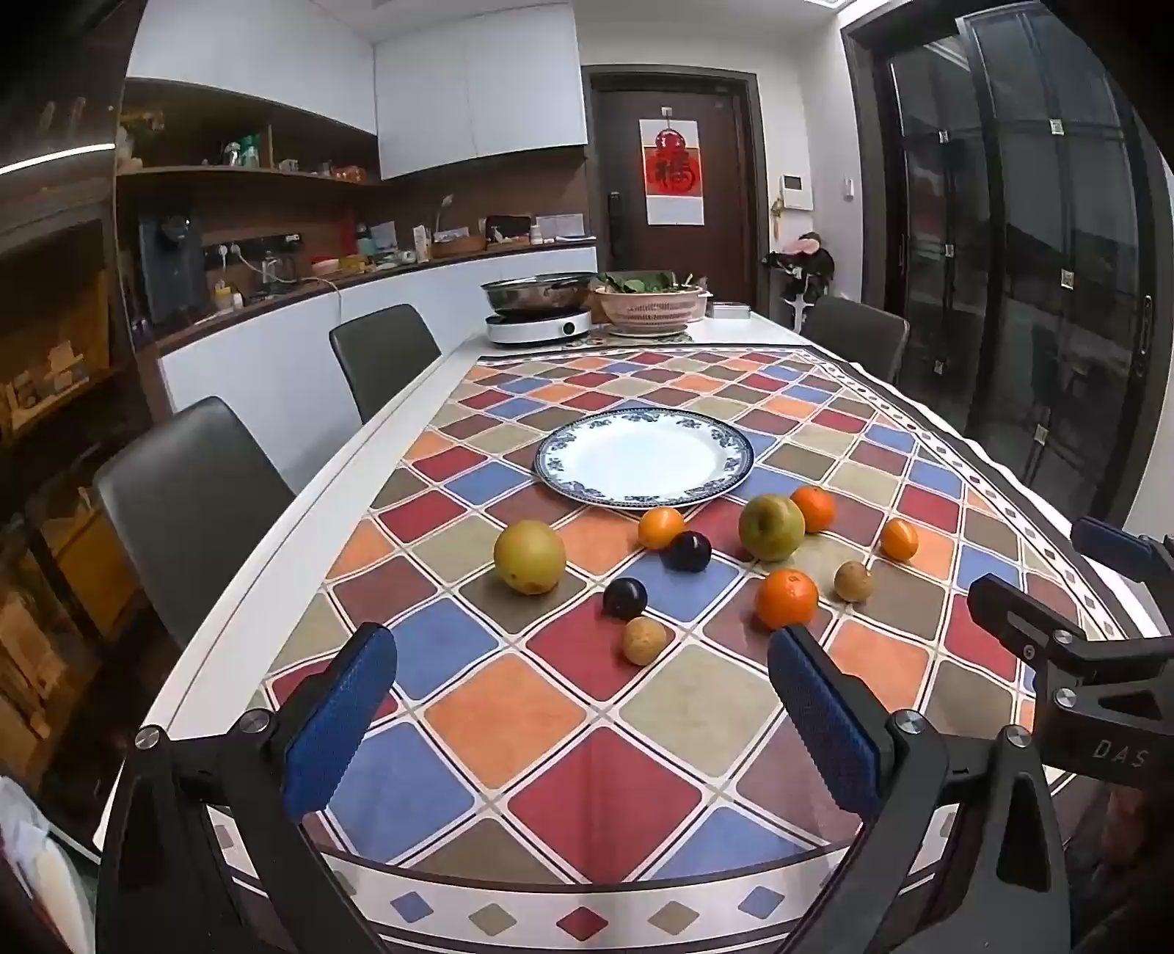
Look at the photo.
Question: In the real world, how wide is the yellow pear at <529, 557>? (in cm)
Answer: Approx. 4.8 centimetres

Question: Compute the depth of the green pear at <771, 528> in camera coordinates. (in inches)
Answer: Approx. 11.5 inches

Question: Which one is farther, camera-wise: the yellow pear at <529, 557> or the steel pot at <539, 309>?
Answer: The steel pot

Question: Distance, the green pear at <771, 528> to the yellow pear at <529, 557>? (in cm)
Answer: Approx. 16.5 centimetres

